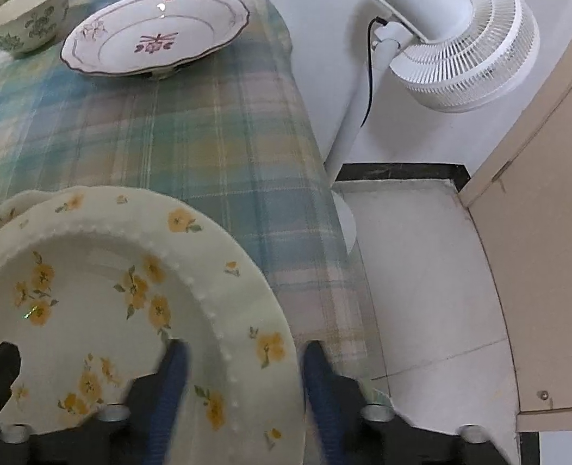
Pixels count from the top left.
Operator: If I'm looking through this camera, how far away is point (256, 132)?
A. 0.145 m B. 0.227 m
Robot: B.
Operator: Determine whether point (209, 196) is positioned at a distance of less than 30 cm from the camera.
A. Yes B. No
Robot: A.
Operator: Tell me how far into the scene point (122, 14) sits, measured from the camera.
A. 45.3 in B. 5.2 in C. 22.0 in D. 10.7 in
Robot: D.
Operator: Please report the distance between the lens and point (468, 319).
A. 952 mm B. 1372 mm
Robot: A.
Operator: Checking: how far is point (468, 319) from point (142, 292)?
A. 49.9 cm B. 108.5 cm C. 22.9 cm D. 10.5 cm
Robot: B.
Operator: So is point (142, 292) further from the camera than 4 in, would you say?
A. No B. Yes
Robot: B.
